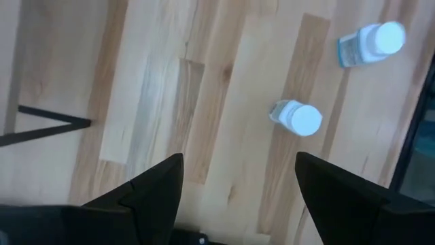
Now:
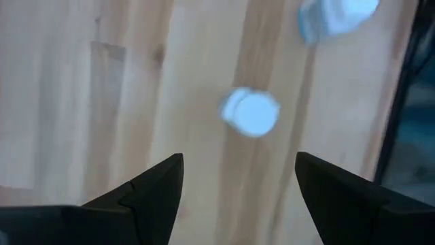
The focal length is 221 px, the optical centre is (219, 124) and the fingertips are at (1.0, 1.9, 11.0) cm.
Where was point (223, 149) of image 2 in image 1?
[270, 146]
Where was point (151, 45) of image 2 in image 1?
[222, 63]
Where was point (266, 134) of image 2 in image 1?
[306, 137]
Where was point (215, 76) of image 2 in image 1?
[269, 88]
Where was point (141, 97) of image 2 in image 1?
[211, 102]
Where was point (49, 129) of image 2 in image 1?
[143, 122]
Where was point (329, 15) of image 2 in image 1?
[363, 48]
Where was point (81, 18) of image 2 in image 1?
[175, 41]
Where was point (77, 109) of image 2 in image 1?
[165, 109]
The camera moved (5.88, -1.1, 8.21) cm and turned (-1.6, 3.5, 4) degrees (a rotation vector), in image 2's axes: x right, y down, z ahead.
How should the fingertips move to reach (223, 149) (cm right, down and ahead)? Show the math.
In image 1: (270, 146)
Lens distortion: small
Corrected for the turn = (270, 146) rotated by (1.6, -3.5, -4) degrees = (257, 136)
Disparity in x = 257 - 223 = 34 px
Pixels from centre = 257 - 219 = 38 px
Depth = (focal length × move right - pixels from centre × move ahead) / disparity = (221 × 5.88 - 38 × 8.21) / 34 = (1299.48 - 311.98) / 34 = 987.5 / 34 = 29.0 cm
Right of the camera = (x - centre x) × depth / focal length = (223 - 219) × 29.0 / 221 = 0.5 cm
Down from the camera = (y - centre y) × depth / focal length = (149 - 124) × 29.0 / 221 = 3.3 cm
Offset = (right, down, depth) - fingertips = (0.5, 3.3, 29.0) - (1.0, 1.9, 11.0) = (-0.5, 1.4, 18.0) cm
Between the fingers? no
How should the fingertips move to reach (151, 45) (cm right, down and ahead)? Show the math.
In image 1: (222, 63)
Lens distortion: small
Corrected for the turn = (222, 63) rotated by (1.6, -3.5, -4) degrees = (204, 57)
Disparity in x = 204 - 151 = 53 px
Pixels from centre = 204 - 219 = -15 px
Depth = (focal length × move right - pixels from centre × move ahead) / disparity = (221 × 5.88 - (-15) × 8.21) / 53 = (1299.48 - (-123.15)) / 53 = 1422.63 / 53 = 26.8 cm
Right of the camera ≈ -8.4 cm
Down from the camera ≈ -9.7 cm
Offset = (right, down, depth) - fingertips = (-8.4, -9.7, 26.8) - (1.0, 1.9, 11.0) = (-9.4, -11.6, 15.8) cm
Between the fingers? no
